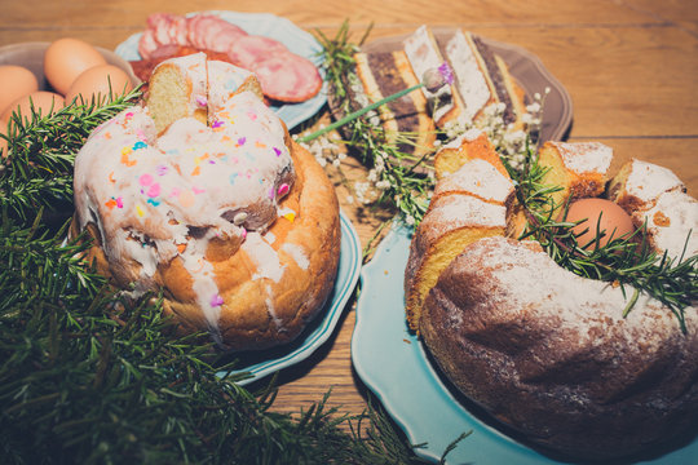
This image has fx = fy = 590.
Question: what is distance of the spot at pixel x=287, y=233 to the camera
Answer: ~15.8in.

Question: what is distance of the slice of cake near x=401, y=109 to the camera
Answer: ~21.9in.

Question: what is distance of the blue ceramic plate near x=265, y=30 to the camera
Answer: ~24.5in.

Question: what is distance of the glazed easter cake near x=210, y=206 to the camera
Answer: ~14.6in.

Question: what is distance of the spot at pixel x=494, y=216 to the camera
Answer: ~16.4in.

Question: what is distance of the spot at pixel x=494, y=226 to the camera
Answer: ~16.2in.

